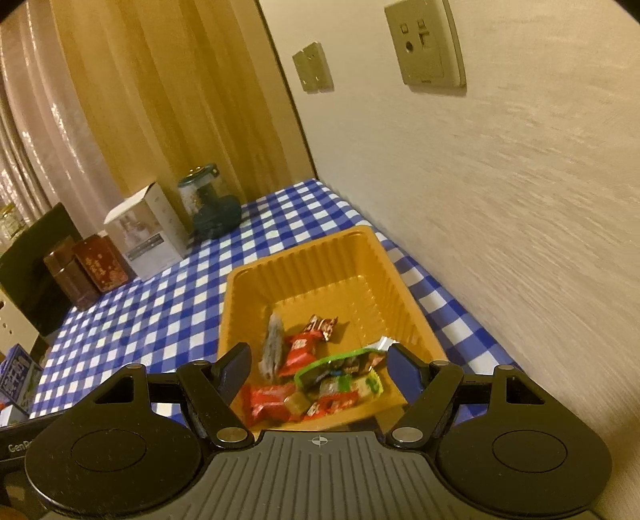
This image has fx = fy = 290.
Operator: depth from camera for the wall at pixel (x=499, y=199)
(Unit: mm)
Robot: ~204 millimeters.
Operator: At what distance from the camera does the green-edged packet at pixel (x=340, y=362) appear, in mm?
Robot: ~294 millimeters.
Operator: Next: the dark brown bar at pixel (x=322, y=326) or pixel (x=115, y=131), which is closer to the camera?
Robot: The dark brown bar at pixel (x=322, y=326).
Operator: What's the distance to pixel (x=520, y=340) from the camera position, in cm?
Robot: ~23.8 centimeters.
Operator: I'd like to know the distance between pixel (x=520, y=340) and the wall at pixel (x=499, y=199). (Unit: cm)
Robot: ~13.8 centimeters.
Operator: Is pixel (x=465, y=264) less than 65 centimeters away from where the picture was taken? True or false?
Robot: True.
